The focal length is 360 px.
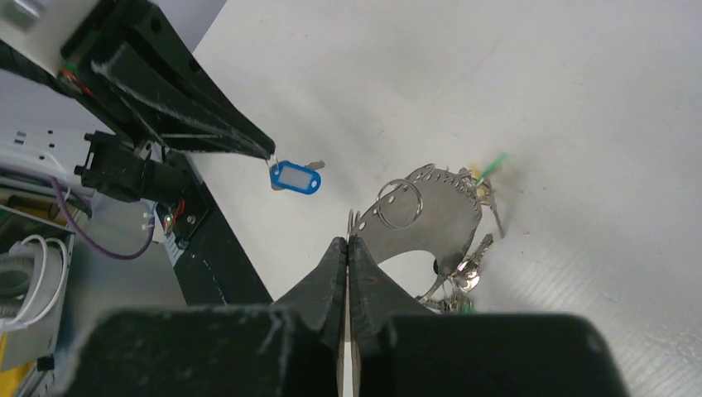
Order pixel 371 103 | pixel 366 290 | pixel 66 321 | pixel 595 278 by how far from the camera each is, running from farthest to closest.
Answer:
1. pixel 66 321
2. pixel 371 103
3. pixel 595 278
4. pixel 366 290

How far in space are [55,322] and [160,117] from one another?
70.2 centimetres

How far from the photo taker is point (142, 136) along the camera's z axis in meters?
0.253

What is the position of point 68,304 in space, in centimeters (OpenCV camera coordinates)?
(-57.8, 21.1, 72.1)

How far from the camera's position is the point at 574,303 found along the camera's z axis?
0.250 m

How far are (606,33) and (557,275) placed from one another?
0.200m

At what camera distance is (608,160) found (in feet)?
0.858

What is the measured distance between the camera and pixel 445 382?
0.029 meters

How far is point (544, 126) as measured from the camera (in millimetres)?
294

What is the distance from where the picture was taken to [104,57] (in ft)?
0.615

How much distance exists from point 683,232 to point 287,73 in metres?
0.467

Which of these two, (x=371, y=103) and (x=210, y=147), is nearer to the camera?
(x=210, y=147)

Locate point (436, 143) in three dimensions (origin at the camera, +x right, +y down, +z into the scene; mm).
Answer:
(83, -57, 348)

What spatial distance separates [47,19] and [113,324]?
0.217 m

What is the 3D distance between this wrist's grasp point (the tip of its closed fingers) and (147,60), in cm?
17.0

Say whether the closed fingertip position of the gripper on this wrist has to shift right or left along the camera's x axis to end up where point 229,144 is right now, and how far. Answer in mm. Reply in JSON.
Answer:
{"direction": "left", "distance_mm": 87}

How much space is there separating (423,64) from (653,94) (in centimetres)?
20.2

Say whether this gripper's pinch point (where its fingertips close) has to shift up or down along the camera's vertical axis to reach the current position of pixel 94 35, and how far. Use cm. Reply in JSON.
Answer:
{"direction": "up", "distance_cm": 10.5}

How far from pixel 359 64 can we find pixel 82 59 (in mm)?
310

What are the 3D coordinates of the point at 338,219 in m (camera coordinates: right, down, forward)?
(-0.015, 0.020, 0.391)

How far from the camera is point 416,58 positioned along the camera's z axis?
15.36 inches

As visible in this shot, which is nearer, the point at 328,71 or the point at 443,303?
the point at 443,303

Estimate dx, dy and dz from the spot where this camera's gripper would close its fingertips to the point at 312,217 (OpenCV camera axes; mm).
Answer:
(-44, 1, 264)

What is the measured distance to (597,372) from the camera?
3.0 cm

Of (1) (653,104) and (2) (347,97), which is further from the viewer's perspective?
(2) (347,97)

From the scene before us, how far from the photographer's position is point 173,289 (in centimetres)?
53.6

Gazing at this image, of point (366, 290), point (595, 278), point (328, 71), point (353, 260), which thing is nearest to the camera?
point (366, 290)
